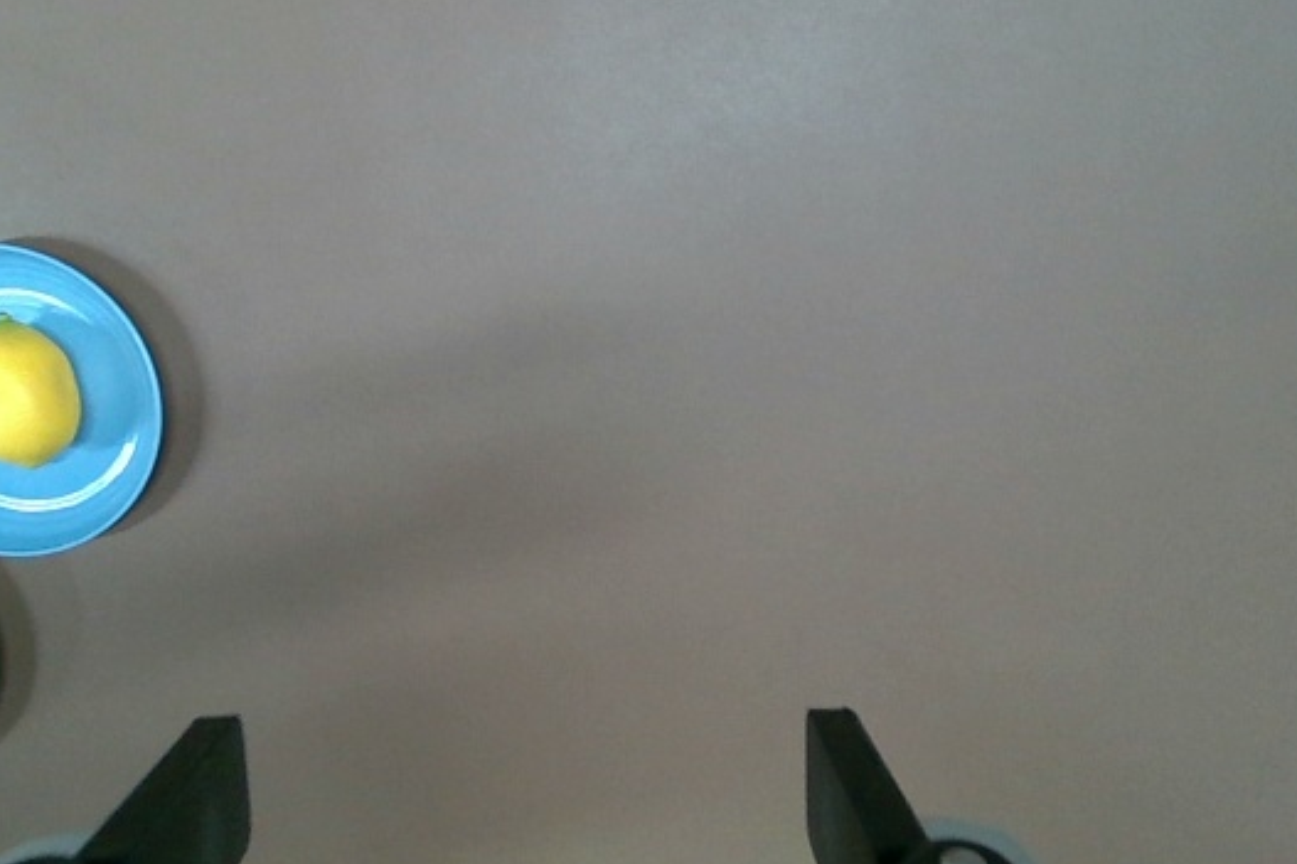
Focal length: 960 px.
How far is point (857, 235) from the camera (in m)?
0.587
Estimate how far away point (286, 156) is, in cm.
57.9
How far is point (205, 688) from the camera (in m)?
0.645
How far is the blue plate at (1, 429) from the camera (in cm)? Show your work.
True size ≈ 19.6 cm
Edges: (1, 244), (1, 555)
Size in pixels = 555 − 244 = 311 px
Depth = focal length × true size ÷ size in pixels = 960 × 19.6 ÷ 311 = 60.5 cm
